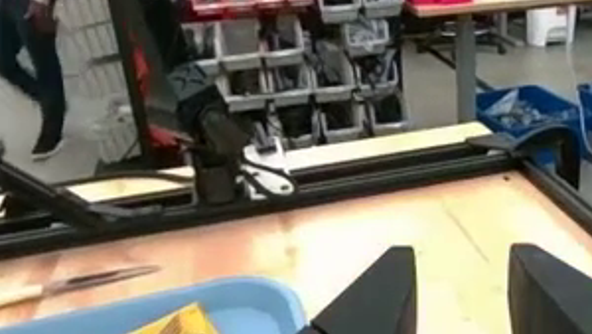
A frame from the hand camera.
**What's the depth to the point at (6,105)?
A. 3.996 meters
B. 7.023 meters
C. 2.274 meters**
A. 3.996 meters

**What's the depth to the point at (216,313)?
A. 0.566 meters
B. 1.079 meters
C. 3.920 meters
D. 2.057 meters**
A. 0.566 meters

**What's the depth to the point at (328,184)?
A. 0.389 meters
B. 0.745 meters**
B. 0.745 meters

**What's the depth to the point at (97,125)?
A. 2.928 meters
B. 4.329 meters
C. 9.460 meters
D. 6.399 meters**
A. 2.928 meters

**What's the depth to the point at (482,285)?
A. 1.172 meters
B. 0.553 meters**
B. 0.553 meters

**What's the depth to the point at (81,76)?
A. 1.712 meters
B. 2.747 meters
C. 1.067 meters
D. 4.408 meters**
B. 2.747 meters

